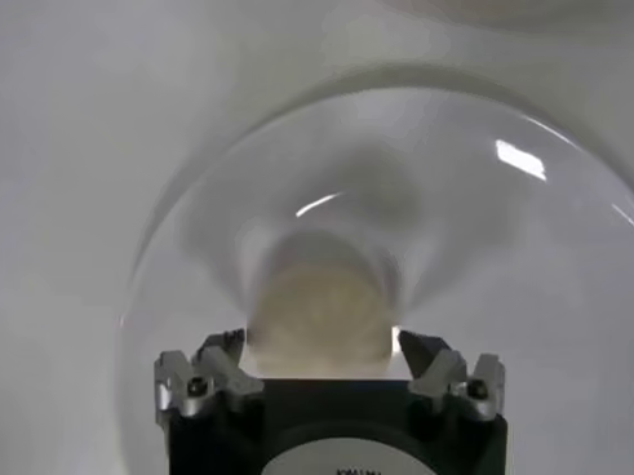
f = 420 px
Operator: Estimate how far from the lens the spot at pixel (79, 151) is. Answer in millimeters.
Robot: 246 millimeters from the camera.
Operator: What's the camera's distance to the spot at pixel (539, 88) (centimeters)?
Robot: 25.3 centimeters, roughly.
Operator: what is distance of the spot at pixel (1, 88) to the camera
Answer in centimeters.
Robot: 24.5 centimeters.
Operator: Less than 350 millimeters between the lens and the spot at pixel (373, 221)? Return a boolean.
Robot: True
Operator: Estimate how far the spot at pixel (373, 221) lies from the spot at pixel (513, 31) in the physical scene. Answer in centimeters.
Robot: It's about 14.1 centimeters.
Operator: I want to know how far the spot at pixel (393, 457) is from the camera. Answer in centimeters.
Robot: Close to 12.1 centimeters.
